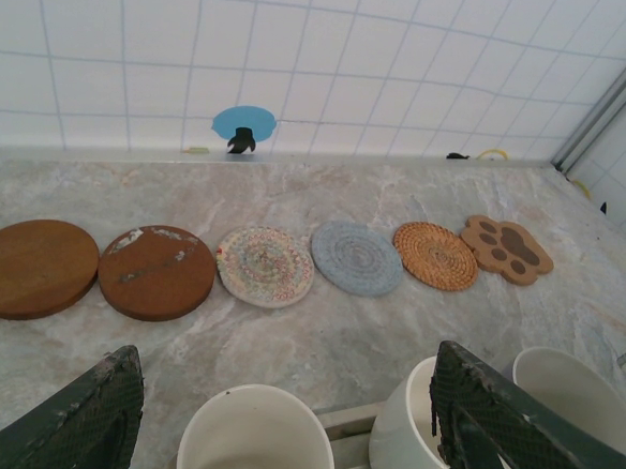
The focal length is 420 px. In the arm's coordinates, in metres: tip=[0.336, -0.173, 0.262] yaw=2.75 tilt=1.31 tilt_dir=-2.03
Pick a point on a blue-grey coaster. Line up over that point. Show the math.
Blue-grey coaster: pixel (360, 261)
Going straight down, the gripper lands: below the picture
Offset right in the picture ≈ 0.145 m
Offset up in the picture ≈ 0.270 m
Picture right, in the arm's axes = (cos(yaw), sin(yaw)) = (cos(2.75), sin(2.75)) = (-0.924, 0.382)
Picture up, in the arm's axes = (-sin(yaw), cos(yaw)) = (-0.382, -0.924)
Move = offset right × picture right + offset up × picture up = 0.145 × (-0.924, 0.382) + 0.270 × (-0.382, -0.924) = (-0.237, -0.194) m
New position = tip + move = (0.336, -0.173) + (-0.237, -0.194) = (0.099, -0.367) m
Length of the move = √((-0.237)² + (-0.194)²) = 0.306 m
Lined up to begin with (within 0.02 m)? 0.306 ≥ 0.02, so no
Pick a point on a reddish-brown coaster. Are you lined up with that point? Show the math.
Reddish-brown coaster: pixel (158, 270)
Going straight down, the gripper lands: below the picture
Offset right in the picture ≈ -0.068 m
Offset up in the picture ≈ 0.214 m
Picture right, in the arm's axes = (cos(yaw), sin(yaw)) = (cos(2.75), sin(2.75)) = (-0.924, 0.382)
Picture up, in the arm's axes = (-sin(yaw), cos(yaw)) = (-0.382, -0.924)
Move = offset right × picture right + offset up × picture up = -0.068 × (-0.924, 0.382) + 0.214 × (-0.382, -0.924) = (-0.019, -0.224) m
New position = tip + move = (0.336, -0.173) + (-0.019, -0.224) = (0.317, -0.397) m
Length of the move = √((-0.019)² + (-0.224)²) = 0.225 m
Lined up (within 0.02 m)? 0.225 ≥ 0.02, so no
